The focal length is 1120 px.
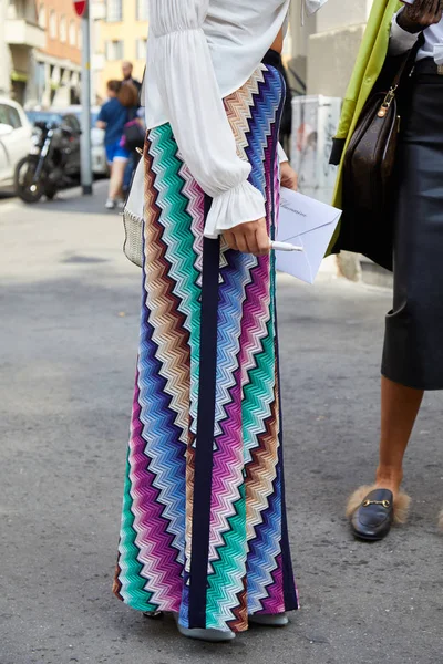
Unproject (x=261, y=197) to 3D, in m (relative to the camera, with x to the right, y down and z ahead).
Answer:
(0.08, -0.28, 2.30)

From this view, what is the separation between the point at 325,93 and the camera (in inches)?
311

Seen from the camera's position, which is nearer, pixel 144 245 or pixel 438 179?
pixel 144 245

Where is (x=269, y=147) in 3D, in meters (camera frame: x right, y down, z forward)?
(0.10, -0.40, 2.43)

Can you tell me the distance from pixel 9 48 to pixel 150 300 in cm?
5089

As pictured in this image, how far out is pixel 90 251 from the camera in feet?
32.6

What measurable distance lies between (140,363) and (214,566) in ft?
1.56

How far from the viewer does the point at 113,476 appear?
3842 millimetres

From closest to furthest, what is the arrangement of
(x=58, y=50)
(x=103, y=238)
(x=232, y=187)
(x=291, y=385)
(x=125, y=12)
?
(x=232, y=187) → (x=291, y=385) → (x=103, y=238) → (x=58, y=50) → (x=125, y=12)

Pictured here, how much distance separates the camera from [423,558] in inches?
122

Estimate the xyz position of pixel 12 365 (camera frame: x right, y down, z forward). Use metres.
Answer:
(-1.03, 0.17, 5.54)

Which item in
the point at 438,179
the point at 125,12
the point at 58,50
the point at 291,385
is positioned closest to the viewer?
the point at 438,179

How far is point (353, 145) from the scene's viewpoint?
3170 millimetres

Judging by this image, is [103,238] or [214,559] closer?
[214,559]

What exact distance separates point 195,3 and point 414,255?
1155 mm

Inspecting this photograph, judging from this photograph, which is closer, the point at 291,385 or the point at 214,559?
the point at 214,559

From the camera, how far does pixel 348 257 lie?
25.3 feet

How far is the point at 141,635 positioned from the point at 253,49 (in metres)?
1.35

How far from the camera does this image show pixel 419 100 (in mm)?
3078

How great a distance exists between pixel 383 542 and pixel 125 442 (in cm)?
134

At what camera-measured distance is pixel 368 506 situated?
3305 millimetres

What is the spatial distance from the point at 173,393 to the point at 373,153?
1016mm

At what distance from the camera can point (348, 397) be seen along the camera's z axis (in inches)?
190
